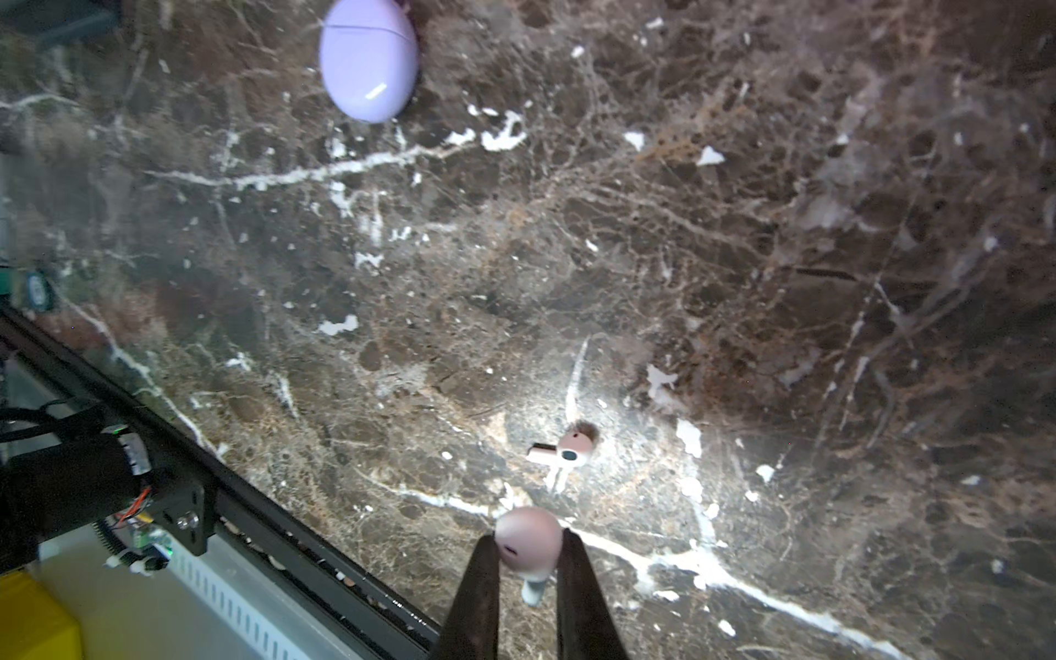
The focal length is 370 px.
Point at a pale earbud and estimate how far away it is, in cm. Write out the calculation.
Location: (526, 546)
Edge pixels: (507, 567), (562, 535)
Apparent span = √((562 − 507)² + (567 − 535)²) = 64 px
Real span ≈ 1.4 cm
Depth = focal length × real span / apparent span = 370 × 1.4 / 64 = 8.1 cm
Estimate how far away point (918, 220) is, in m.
0.115
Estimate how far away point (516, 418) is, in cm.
18.0
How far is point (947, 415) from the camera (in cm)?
11.9
